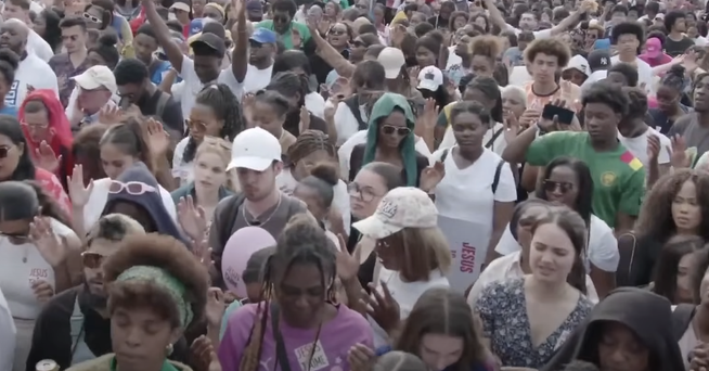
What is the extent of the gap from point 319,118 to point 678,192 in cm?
271

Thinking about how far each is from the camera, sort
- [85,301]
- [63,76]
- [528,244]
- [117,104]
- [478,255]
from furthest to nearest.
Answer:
1. [63,76]
2. [117,104]
3. [478,255]
4. [528,244]
5. [85,301]

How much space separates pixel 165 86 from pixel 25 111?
1993mm

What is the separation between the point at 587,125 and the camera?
19.3 feet

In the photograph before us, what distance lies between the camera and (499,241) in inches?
212

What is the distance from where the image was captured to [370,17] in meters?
14.0

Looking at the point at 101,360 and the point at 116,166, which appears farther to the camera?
the point at 116,166

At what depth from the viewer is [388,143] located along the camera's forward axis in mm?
5832

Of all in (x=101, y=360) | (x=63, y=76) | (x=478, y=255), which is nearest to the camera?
(x=101, y=360)

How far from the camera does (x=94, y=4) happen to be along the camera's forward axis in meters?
10.6

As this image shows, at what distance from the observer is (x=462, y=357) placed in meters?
3.63

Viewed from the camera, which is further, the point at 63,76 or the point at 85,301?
the point at 63,76

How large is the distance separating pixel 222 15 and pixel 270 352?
9172 mm

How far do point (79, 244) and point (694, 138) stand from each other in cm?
444

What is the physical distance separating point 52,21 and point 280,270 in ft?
23.4

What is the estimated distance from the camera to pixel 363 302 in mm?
4186

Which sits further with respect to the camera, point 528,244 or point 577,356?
point 528,244

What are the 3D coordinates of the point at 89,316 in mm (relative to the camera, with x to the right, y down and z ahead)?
(-935, 461, 3797)

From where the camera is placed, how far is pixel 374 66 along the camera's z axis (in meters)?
7.27

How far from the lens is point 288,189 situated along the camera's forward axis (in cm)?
560

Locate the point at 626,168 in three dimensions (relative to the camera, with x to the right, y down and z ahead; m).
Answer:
(1.43, -0.09, 5.70)

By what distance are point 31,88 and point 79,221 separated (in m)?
2.86

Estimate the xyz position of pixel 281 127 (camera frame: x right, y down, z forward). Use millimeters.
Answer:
(-424, -336, 6235)
